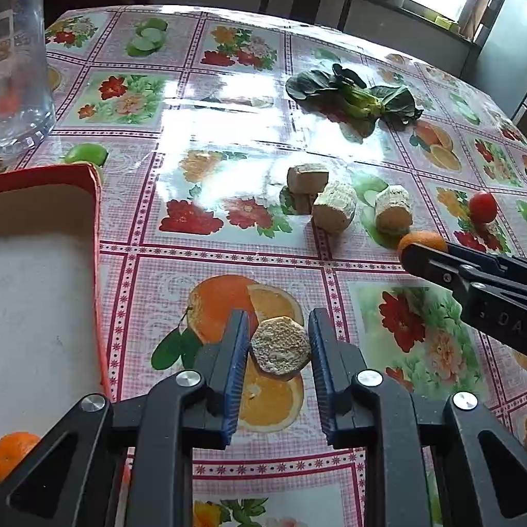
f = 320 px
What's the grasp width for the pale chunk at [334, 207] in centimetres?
2.8 cm
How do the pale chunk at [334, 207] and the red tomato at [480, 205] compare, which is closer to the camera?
The pale chunk
